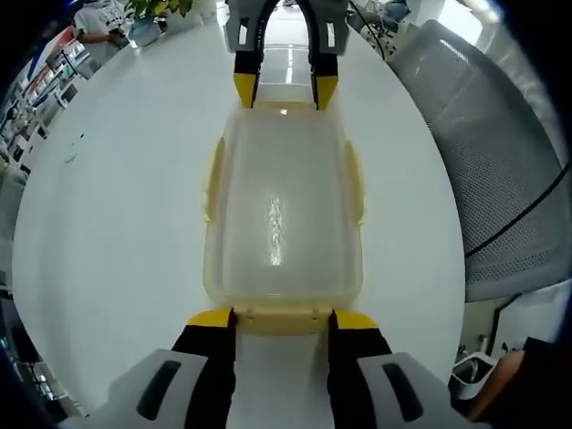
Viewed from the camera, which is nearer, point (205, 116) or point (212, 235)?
point (212, 235)

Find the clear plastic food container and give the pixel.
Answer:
(283, 204)

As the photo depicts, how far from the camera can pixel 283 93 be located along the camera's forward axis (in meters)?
0.193

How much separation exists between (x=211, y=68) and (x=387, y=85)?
0.904 ft

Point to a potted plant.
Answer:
(164, 8)

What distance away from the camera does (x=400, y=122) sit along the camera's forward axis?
0.623 ft

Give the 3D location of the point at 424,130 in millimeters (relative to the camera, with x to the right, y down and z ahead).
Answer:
(187, -116, 192)

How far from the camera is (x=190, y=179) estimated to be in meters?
0.152

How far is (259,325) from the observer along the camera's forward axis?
0.104 metres

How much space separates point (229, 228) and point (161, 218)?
65 mm

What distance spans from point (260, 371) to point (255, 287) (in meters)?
0.066

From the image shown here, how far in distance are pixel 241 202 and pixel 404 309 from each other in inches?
6.22

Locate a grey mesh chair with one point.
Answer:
[488, 159]

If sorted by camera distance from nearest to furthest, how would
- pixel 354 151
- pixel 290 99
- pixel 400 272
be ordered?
pixel 400 272, pixel 354 151, pixel 290 99

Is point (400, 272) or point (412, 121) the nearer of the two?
point (400, 272)

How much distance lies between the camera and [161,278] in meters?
0.123

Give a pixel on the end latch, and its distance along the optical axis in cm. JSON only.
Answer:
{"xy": [283, 323], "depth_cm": 10.3}

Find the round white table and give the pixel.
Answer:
(105, 177)

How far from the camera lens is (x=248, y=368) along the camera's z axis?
0.342 ft

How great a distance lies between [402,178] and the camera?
0.526 ft

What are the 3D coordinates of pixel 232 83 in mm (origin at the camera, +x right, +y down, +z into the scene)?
(-69, -171, 202)

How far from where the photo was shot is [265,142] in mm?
164
